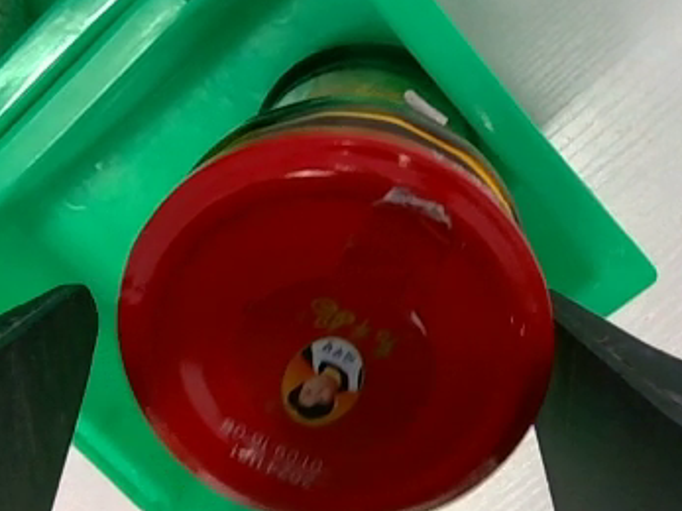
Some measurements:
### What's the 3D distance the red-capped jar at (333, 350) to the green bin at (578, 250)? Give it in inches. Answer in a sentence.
The direct distance between the red-capped jar at (333, 350) and the green bin at (578, 250) works out to 3.1 inches.

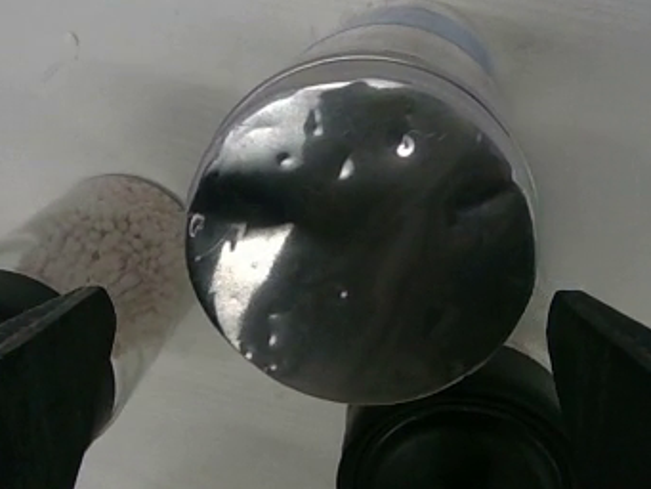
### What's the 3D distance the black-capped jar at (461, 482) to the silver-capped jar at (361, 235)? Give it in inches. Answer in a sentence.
The direct distance between the black-capped jar at (461, 482) and the silver-capped jar at (361, 235) works out to 3.5 inches.

